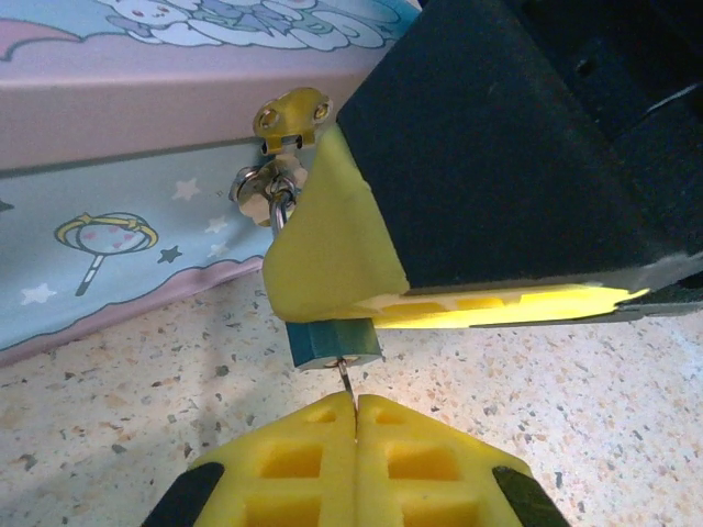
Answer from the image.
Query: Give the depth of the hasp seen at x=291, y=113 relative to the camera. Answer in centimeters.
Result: ~9.6 cm
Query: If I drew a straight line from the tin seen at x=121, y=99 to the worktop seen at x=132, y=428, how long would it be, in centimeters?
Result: ~7.7 cm
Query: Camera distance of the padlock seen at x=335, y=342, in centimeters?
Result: ~9.2 cm
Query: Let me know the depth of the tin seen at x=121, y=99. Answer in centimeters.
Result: ~6.7 cm
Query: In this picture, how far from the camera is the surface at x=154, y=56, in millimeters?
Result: ~71 mm
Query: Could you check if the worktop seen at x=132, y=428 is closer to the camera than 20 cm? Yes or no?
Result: yes
